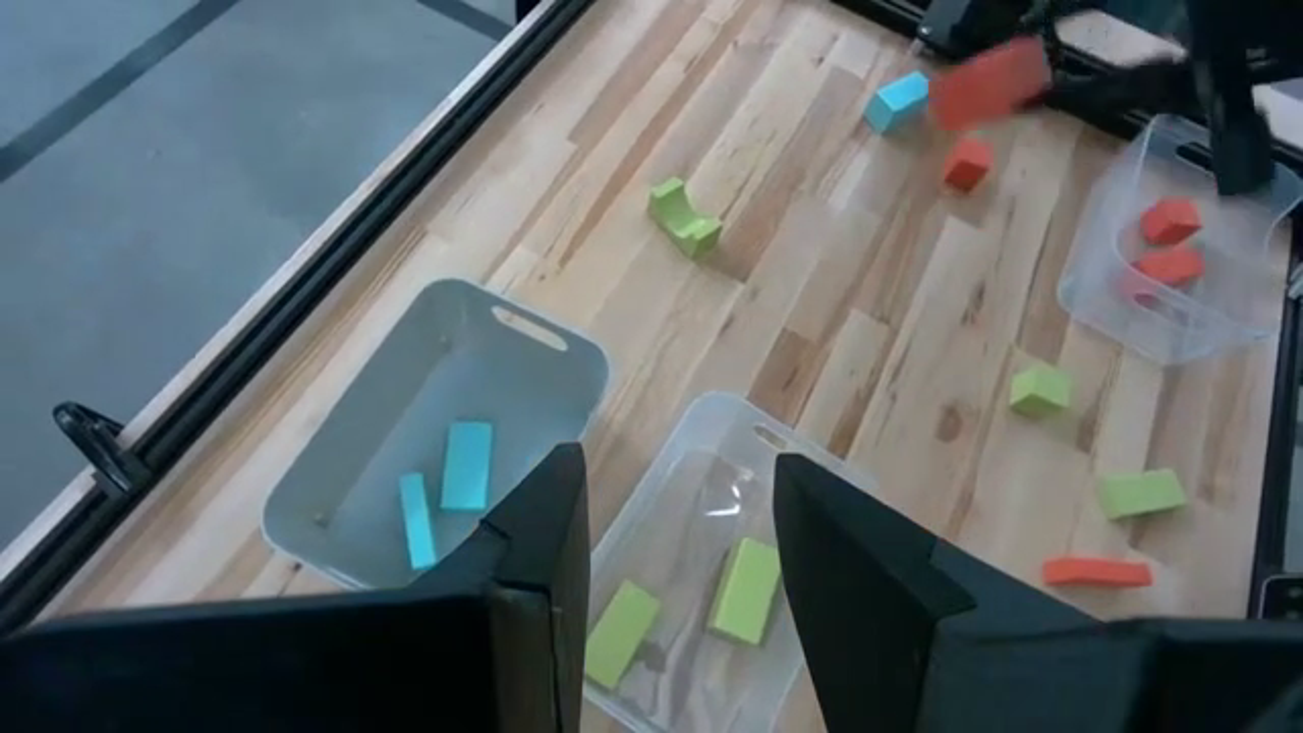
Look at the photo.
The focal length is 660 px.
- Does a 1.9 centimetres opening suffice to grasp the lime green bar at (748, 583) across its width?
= no
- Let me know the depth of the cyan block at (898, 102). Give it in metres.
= 0.623
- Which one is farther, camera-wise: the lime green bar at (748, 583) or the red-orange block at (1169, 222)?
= red-orange block
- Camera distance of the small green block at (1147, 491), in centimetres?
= 50.7
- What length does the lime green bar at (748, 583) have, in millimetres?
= 61
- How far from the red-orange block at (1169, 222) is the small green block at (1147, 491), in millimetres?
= 266
